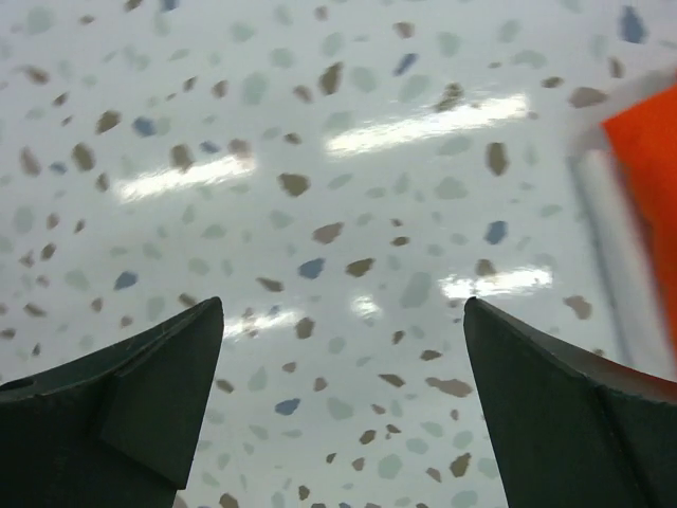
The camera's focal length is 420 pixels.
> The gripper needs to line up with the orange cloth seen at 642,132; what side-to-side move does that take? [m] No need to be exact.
0.15 m right.
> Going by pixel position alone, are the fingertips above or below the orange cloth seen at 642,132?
Below.
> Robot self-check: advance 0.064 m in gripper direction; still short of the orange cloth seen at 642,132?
Yes.
